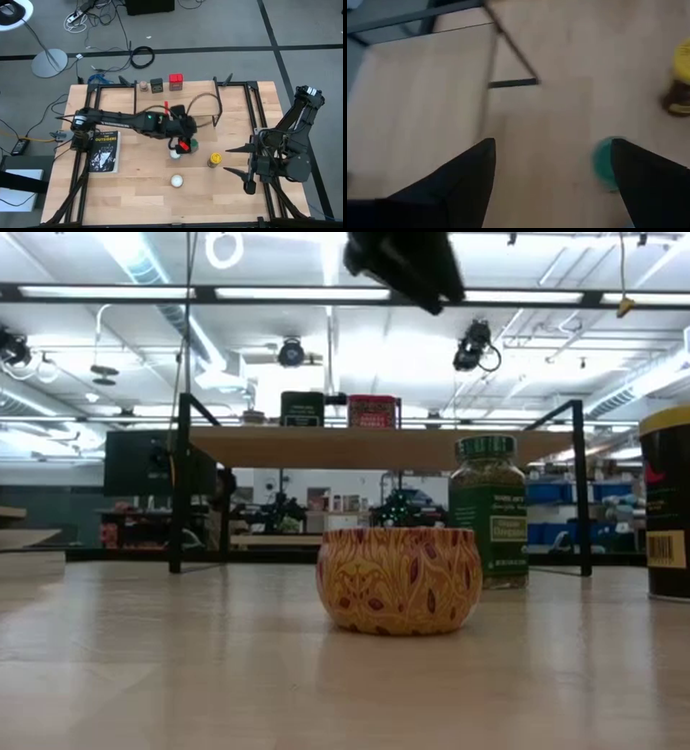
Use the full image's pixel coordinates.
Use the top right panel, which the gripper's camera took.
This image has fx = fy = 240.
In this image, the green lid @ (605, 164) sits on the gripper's right.
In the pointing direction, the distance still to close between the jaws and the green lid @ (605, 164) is 0.082 meters.
